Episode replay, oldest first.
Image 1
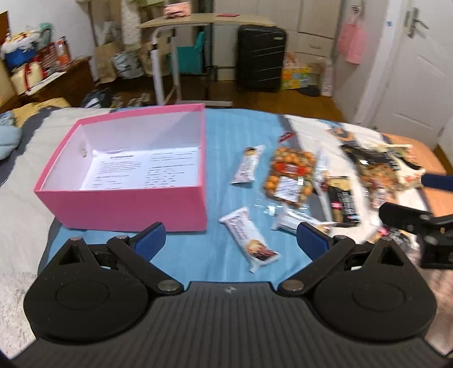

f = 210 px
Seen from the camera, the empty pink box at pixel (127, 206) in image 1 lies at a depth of 261 millimetres.
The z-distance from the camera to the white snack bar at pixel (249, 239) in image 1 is 292 millimetres.
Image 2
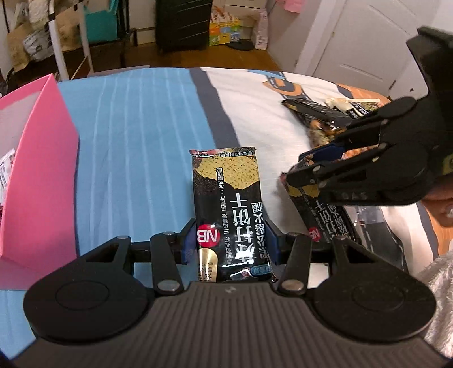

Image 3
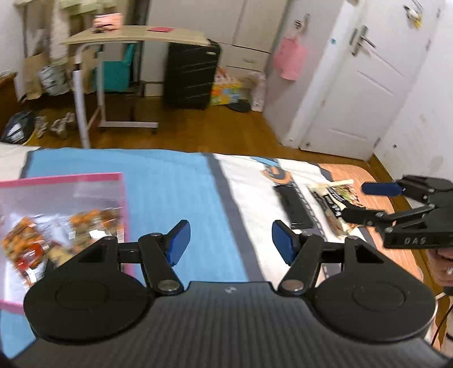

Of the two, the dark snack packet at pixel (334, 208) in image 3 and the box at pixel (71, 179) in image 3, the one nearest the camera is the box.
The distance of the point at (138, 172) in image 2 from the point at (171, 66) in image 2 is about 1144 millimetres.
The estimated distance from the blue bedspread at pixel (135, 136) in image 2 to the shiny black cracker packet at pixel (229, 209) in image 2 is 189 millimetres.
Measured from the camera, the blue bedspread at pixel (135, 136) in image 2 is 265 millimetres away.
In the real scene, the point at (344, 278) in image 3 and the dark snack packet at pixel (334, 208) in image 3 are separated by 447 millimetres, point to point.
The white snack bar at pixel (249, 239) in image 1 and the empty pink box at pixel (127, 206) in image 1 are 176 millimetres apart.
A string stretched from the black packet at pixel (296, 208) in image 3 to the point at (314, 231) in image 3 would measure 70 millimetres.
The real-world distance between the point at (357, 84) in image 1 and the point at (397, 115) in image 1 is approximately 390 millimetres.
